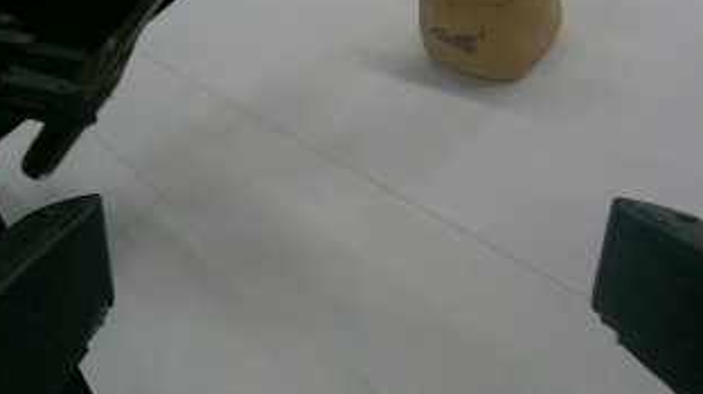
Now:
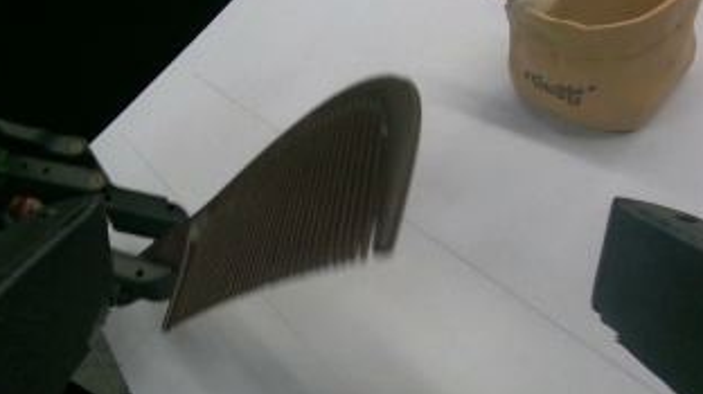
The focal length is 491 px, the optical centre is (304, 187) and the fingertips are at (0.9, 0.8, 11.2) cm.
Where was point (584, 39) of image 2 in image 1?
out of view
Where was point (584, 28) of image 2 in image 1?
out of view
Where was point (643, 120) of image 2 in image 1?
[524, 70]
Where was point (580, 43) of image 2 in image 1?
out of view
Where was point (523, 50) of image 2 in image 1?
[429, 6]
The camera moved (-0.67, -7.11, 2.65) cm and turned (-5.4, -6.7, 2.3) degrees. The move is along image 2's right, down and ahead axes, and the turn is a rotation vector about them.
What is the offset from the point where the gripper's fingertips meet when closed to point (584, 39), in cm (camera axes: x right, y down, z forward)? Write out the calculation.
In image 1: out of view, so can't triangulate
Estimated depth ≈ 20.9 cm
Right of the camera ≈ 12.1 cm
Down from the camera ≈ -6.4 cm
Offset = (right, down, depth) − fingertips = (12.1, -6.4, 20.9) − (0.9, 0.8, 11.2) = (11.2, -7.2, 9.7) cm
Between the fingers? no
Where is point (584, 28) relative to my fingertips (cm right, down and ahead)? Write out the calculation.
In image 1: out of view, so can't triangulate
Estimated depth ≈ 20.6 cm
Right of the camera ≈ 11.9 cm
Down from the camera ≈ -6.8 cm
Offset = (right, down, depth) − fingertips = (11.9, -6.8, 20.6) − (0.9, 0.8, 11.2) = (11.0, -7.6, 9.4) cm
Between the fingers? no
